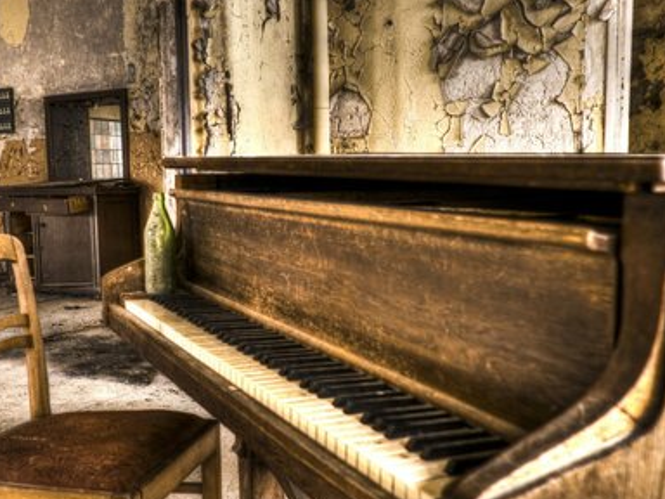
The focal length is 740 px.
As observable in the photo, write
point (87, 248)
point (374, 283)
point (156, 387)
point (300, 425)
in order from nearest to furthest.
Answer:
point (300, 425) < point (374, 283) < point (156, 387) < point (87, 248)

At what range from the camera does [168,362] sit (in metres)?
1.78

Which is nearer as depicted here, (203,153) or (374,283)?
(374,283)

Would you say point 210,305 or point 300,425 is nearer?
point 300,425

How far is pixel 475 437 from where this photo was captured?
1.10m

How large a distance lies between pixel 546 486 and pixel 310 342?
911mm

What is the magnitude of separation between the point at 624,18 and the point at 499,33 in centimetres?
77

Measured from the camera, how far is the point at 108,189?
22.8 ft

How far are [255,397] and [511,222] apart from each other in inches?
23.4

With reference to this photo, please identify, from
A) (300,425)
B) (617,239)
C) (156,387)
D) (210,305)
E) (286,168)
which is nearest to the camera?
(617,239)

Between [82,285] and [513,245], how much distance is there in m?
6.52

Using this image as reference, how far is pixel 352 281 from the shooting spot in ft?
4.98

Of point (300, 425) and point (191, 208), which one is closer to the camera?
point (300, 425)

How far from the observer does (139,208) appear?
7408 mm

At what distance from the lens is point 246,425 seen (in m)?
1.35

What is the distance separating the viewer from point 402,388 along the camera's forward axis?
134 centimetres

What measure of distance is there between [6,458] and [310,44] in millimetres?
4302

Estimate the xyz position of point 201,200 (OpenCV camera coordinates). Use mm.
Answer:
(-410, -154, 2283)

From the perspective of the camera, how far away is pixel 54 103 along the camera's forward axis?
7768mm

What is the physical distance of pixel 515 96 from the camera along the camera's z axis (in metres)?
5.11

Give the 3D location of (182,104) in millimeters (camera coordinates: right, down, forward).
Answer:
(-1103, -1061, 5374)

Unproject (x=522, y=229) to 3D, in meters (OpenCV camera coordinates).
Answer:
(0.27, -0.03, 1.08)

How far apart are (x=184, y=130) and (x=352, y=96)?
136 cm
